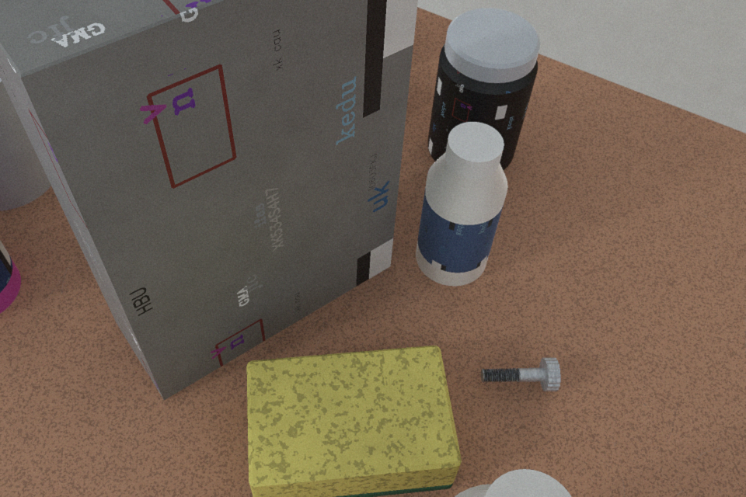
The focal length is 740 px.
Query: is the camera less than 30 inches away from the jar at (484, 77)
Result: Yes
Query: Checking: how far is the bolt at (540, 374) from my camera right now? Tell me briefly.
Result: About 16.6 inches from the camera.
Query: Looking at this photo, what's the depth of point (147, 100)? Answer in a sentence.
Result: It's about 10.4 inches away.
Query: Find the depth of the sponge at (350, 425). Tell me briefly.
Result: Roughly 14.7 inches.
